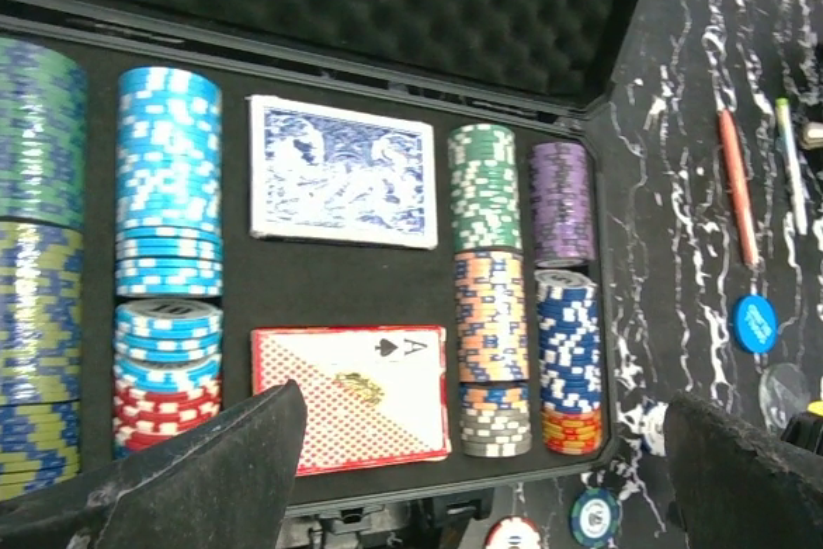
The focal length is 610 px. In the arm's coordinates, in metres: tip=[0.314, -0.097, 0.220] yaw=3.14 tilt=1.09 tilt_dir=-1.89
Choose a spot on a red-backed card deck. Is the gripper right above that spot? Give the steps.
Red-backed card deck: pixel (365, 371)
Spot straight below the gripper: (319, 395)
Offset right in the image ≈ 0.021 m
Offset up in the image ≈ 0.012 m
Image right, in the arm's axes = (cos(yaw), sin(yaw)) = (cos(3.14), sin(3.14)) = (-1.000, 0.002)
Image up, in the arm's axes = (-sin(yaw), cos(yaw)) = (-0.002, -1.000)
Move = offset right × image right + offset up × image up = 0.021 × (-1.000, 0.002) + 0.012 × (-0.002, -1.000) = (-0.021, -0.012) m
New position = tip + move = (0.314, -0.097) + (-0.021, -0.012) = (0.293, -0.109) m
Distance to move = √((-0.021)² + (-0.012)²) = 0.024 m
Lined up (within 0.02 m)? 0.024 ≥ 0.02, so no
